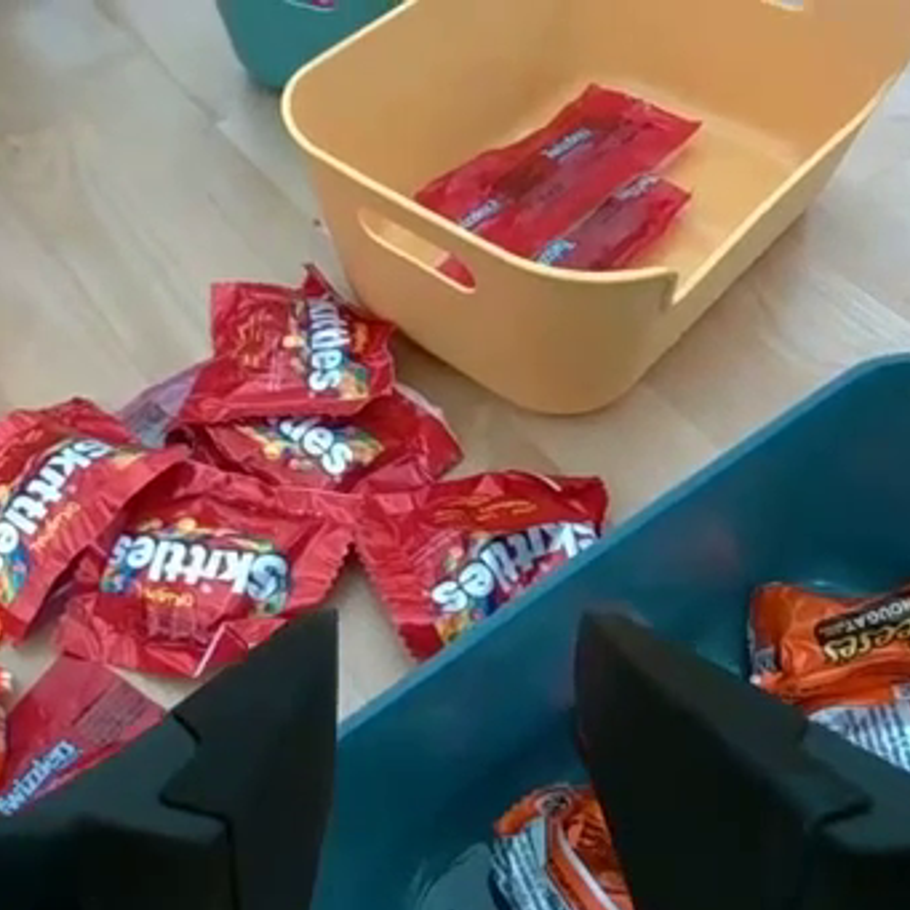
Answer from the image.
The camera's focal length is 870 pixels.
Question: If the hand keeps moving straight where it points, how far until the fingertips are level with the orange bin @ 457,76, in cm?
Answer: About 27.2 cm along the axis.

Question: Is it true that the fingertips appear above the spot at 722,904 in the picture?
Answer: Yes.

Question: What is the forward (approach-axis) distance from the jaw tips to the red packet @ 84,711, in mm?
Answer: The red packet @ 84,711 is 114 mm ahead.

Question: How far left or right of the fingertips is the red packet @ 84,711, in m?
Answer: Around 0.096 m left.

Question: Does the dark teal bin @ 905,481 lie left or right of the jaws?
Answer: Right!

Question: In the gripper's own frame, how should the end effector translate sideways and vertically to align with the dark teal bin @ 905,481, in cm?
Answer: You'd move 12.4 cm right and 2.1 cm down.

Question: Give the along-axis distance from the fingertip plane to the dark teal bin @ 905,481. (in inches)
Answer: Close to 4.4 in.

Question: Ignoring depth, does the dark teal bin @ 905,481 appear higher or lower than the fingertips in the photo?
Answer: The dark teal bin @ 905,481 is higher in the photo.

